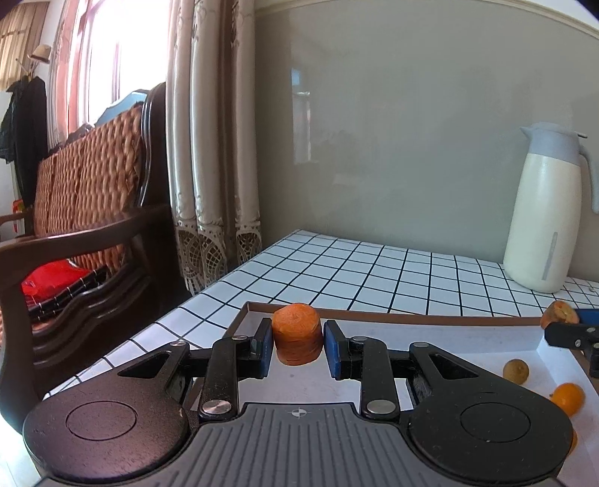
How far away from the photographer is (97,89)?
1.004m

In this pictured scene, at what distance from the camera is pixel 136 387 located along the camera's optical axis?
62mm

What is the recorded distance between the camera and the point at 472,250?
47.1 cm

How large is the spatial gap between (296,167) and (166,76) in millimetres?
376

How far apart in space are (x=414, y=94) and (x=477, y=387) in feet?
1.722

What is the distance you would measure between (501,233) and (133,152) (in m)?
0.845

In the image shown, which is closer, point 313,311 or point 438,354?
point 438,354

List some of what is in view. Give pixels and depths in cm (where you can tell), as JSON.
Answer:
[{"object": "orange carrot chunk", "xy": [298, 333], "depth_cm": 13.5}, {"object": "wooden wicker chair", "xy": [86, 232], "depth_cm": 41.9}, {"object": "yellowish fruit", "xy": [516, 371], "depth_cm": 17.6}, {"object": "white tray", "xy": [431, 339]}]

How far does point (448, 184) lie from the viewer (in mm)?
455

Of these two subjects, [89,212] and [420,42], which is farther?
[89,212]

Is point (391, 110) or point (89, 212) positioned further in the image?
point (89, 212)

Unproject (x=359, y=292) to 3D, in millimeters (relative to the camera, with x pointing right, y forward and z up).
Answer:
(79, 363, -45)

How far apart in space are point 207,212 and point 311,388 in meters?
0.429

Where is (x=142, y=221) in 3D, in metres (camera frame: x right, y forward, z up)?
(-0.354, 0.558, 0.084)

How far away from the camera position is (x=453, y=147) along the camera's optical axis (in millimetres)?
427

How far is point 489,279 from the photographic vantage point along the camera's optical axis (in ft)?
1.247

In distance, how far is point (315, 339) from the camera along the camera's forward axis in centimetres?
13.6

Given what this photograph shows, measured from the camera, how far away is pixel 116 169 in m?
0.616
